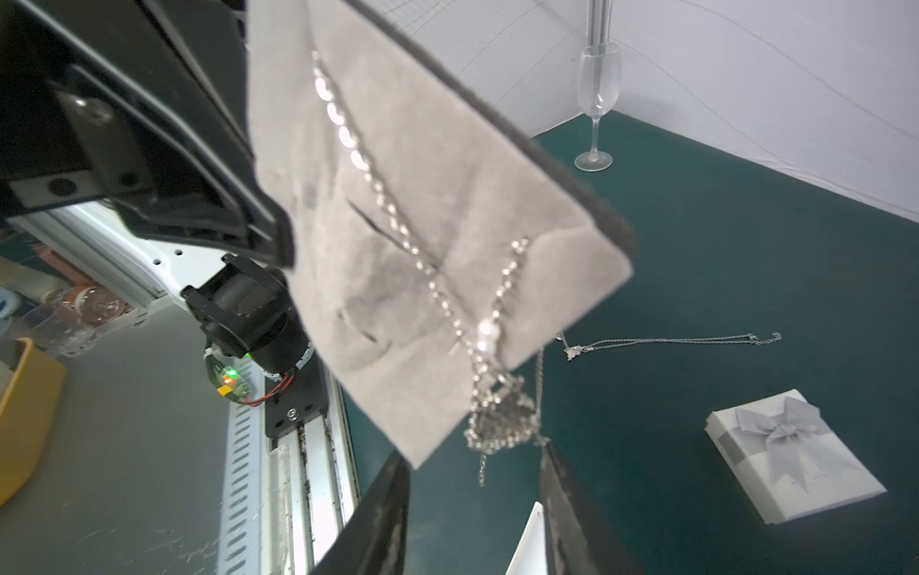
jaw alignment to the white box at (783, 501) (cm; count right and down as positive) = (22.5, 14.8)
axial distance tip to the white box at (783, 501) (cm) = 8.0
